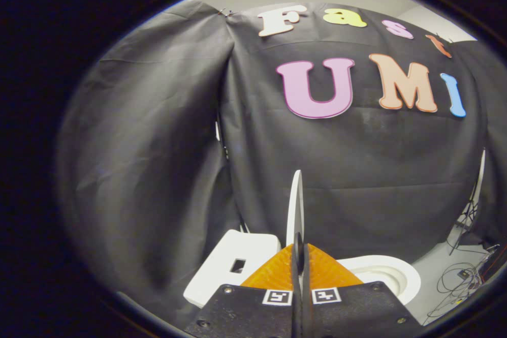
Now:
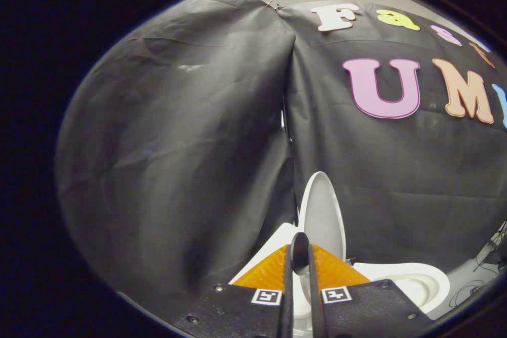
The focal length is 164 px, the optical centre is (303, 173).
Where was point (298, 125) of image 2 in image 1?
[230, 134]
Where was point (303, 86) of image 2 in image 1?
[235, 94]
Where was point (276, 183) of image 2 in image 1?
[214, 192]
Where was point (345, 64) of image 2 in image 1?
[278, 69]
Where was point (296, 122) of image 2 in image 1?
[228, 131]
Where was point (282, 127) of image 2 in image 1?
[216, 137]
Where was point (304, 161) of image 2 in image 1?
[238, 169]
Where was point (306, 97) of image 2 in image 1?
[238, 106]
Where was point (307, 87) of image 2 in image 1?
[239, 95]
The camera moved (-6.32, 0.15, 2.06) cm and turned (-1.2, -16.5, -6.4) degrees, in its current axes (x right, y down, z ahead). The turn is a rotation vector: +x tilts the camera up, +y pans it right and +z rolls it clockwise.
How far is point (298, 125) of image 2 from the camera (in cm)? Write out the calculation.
In image 1: (230, 134)
Lens distortion: too large to triangulate
Estimated depth: about 56.2 cm
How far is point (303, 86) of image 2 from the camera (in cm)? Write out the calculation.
In image 1: (235, 94)
Lens distortion: too large to triangulate
Estimated depth: about 53.4 cm
